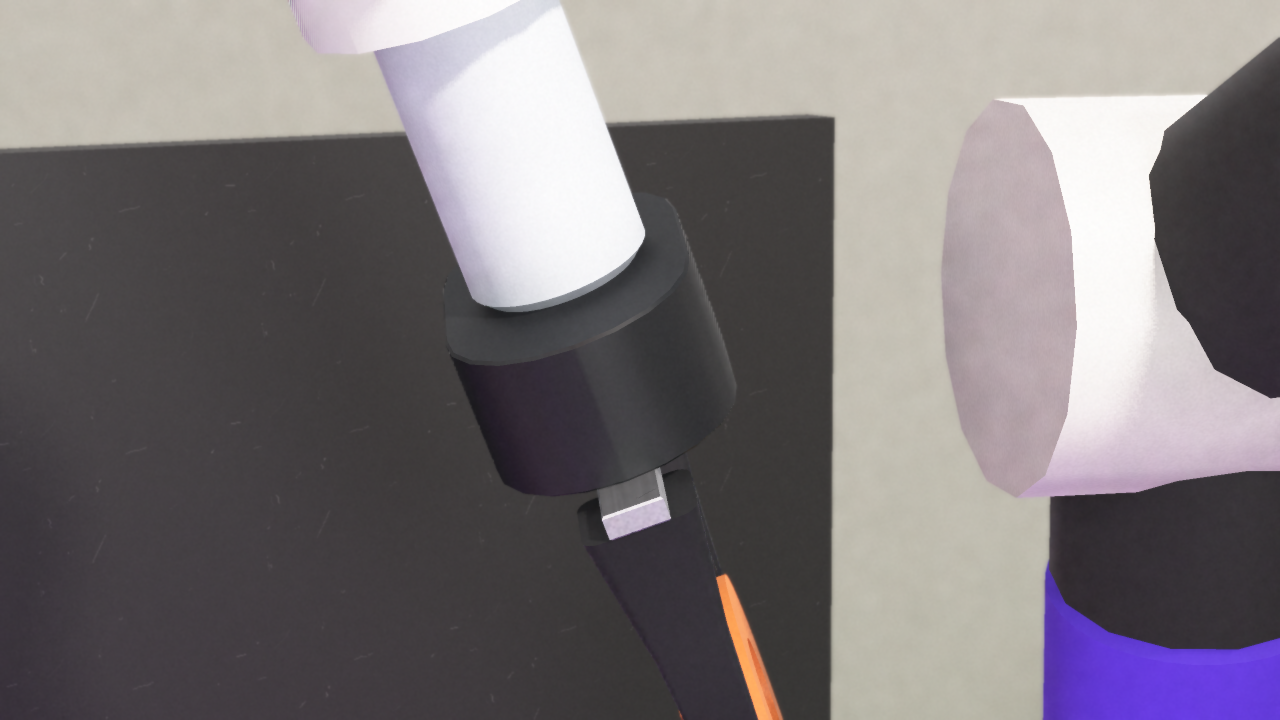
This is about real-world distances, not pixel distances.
(1) What is the Euclidean distance between pixel column 721, row 104 and pixel column 1251, row 281? No need to be exact.
Solution: 293 cm
(2) how far away is pixel column 1097, row 622 from the camera in this shot
No need to be exact.
Solution: 65 cm
(3) how far pixel column 78, row 433 from pixel column 492, row 125
No need to be exact.
Solution: 44 cm
(4) Any idea how far pixel column 1121, row 44 is from pixel column 1204, row 79? No need to be exact.
Solution: 13 cm
(5) What's the z-distance of pixel column 1251, row 281 from the camera? No need to be exact.
Solution: 57 cm
